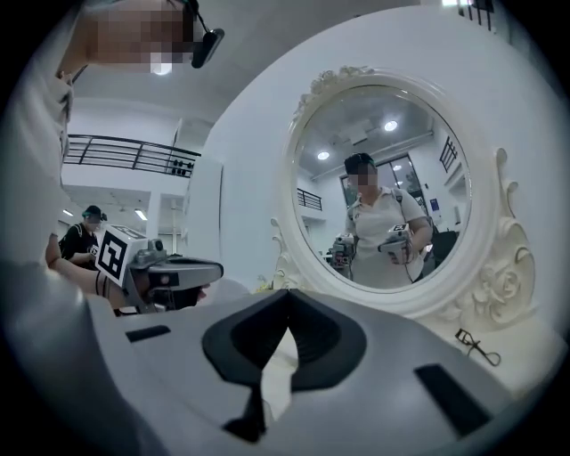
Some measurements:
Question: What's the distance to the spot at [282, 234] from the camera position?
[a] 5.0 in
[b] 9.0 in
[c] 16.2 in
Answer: [c] 16.2 in

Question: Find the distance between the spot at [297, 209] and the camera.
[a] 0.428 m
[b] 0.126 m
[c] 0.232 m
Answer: [a] 0.428 m

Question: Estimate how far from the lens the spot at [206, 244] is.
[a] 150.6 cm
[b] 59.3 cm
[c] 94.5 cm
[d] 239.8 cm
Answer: [c] 94.5 cm

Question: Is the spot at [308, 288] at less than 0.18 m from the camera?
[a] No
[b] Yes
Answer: [a] No

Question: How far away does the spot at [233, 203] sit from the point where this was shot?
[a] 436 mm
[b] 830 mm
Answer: [b] 830 mm

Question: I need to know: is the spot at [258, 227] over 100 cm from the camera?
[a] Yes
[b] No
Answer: [b] No

